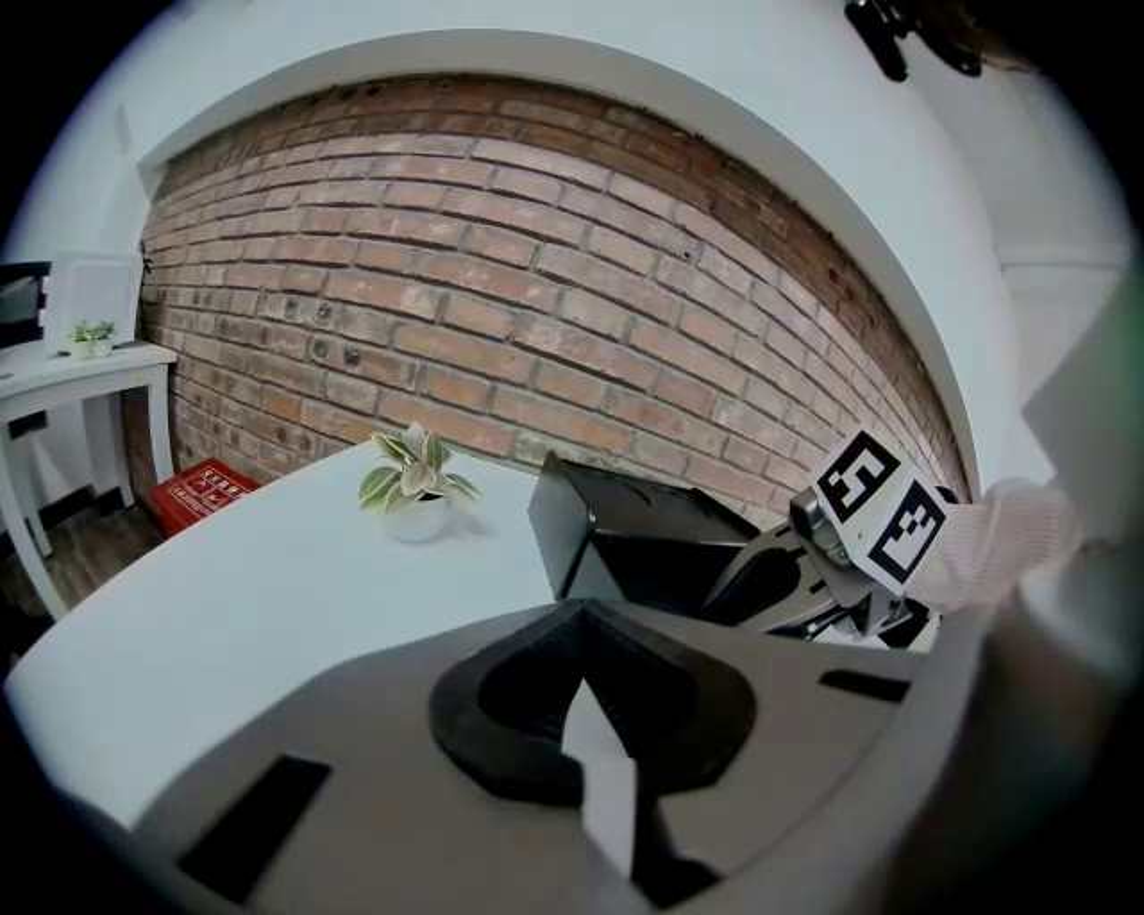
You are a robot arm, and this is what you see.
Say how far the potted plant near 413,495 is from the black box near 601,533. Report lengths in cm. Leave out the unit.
13.2

